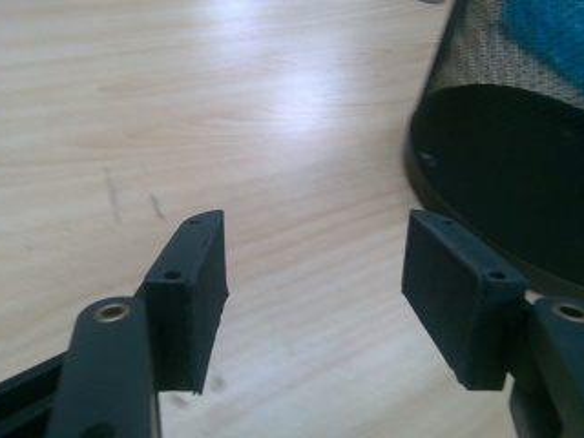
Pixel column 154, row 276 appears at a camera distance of 2.9 inches.
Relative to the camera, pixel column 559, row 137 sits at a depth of 11.9 inches.
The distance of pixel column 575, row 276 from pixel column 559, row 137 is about 5.4 inches.
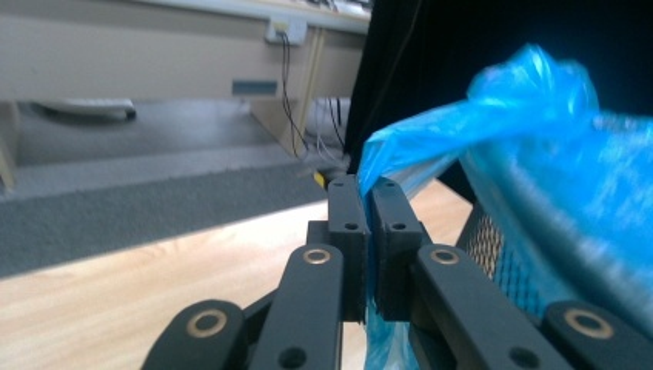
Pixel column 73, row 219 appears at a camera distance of 43.5 inches.
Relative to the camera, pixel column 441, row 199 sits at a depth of 23.6 inches.
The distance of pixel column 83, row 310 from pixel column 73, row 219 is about 40.5 inches.
